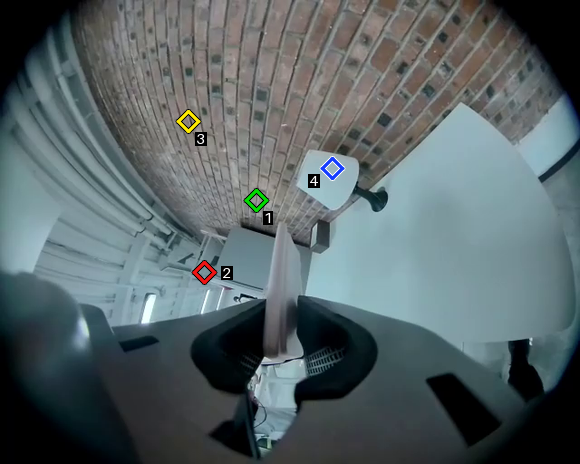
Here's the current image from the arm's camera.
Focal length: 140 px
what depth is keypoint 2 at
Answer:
1690mm
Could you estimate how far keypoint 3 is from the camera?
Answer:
443mm
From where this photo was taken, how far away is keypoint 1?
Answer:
935mm
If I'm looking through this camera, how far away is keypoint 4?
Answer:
412mm
